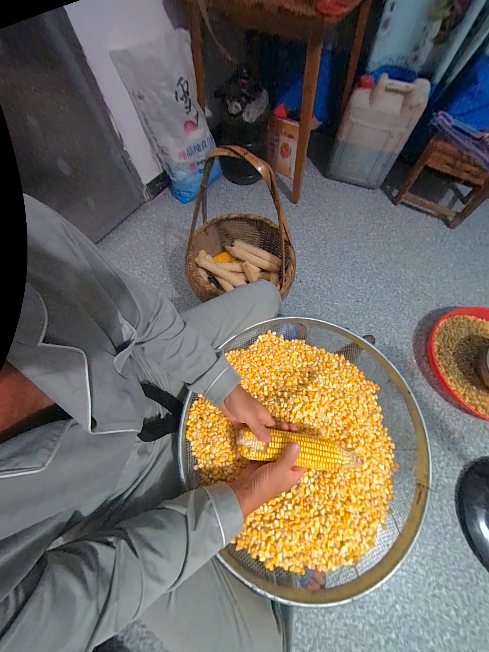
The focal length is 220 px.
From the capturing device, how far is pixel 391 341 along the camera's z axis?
953 mm

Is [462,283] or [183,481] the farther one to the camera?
[462,283]

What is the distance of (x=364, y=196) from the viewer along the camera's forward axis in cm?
126.8

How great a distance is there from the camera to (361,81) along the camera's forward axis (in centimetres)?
109.7

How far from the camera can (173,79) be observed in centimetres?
78.0

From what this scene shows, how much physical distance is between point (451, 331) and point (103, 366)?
124.3 cm

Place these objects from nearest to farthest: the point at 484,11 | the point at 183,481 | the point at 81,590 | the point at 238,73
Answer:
the point at 81,590 → the point at 183,481 → the point at 238,73 → the point at 484,11

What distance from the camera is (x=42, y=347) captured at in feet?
0.638

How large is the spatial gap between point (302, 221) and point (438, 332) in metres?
0.812

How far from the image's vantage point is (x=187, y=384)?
44.8 centimetres

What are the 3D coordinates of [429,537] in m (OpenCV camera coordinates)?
(0.586, 0.669, 0.702)

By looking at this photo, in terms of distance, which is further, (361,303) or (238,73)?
(361,303)

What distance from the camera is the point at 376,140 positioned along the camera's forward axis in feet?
3.587

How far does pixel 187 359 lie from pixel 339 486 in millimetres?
384

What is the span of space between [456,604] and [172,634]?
0.871 m

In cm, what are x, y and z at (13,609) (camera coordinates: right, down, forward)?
(-20.0, 24.5, 19.2)

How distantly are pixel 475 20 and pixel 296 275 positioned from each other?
1242 millimetres

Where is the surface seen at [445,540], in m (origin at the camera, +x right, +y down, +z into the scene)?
(0.631, 0.674, 0.696)

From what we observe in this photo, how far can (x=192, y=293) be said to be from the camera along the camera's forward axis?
103.6 centimetres

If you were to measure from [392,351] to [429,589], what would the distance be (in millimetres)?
732

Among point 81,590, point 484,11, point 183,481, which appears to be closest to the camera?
point 81,590

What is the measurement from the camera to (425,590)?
0.652m
